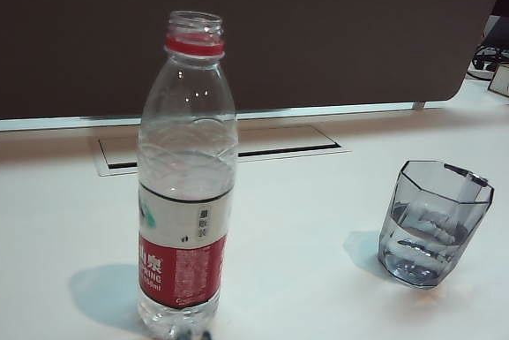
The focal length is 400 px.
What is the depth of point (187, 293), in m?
0.278
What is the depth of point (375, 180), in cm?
57.8
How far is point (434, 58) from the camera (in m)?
0.820
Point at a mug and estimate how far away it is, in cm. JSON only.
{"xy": [431, 223], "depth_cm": 35.4}
